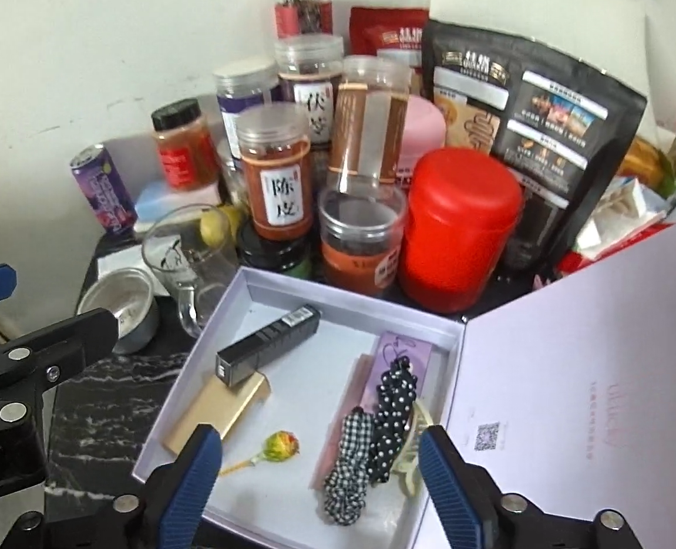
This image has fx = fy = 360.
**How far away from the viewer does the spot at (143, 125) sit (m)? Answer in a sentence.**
From the viewpoint of this photo, the spot at (143, 125) is 0.396 m away.

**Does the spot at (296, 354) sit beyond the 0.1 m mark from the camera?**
Yep

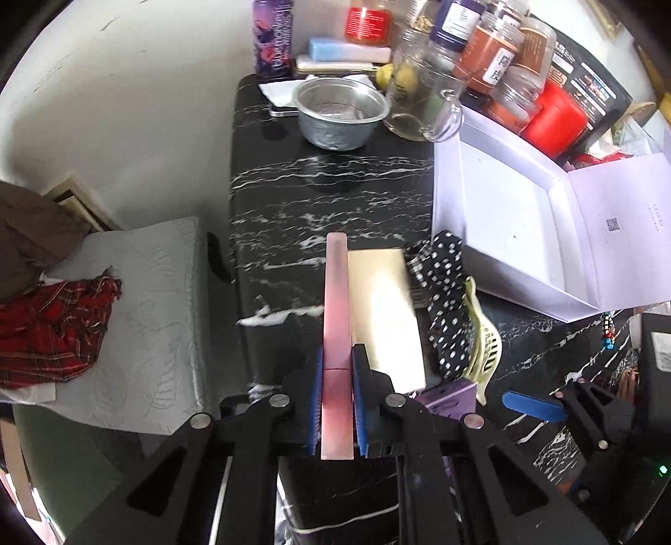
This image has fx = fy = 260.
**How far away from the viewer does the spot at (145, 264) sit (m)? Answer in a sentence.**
From the viewpoint of this photo, the spot at (145, 264) is 0.458 m away.

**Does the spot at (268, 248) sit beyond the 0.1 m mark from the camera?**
Yep

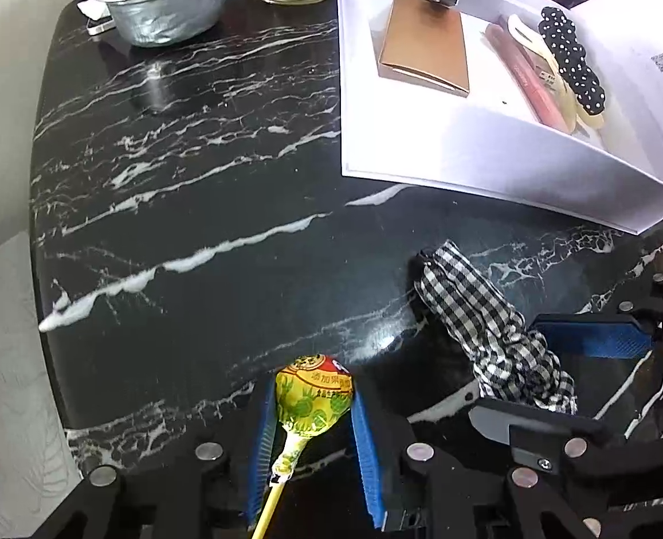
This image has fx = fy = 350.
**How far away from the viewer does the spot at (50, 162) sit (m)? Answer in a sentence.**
From the viewpoint of this photo, the spot at (50, 162) is 0.147 m away.

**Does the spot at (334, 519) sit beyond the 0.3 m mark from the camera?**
Nope

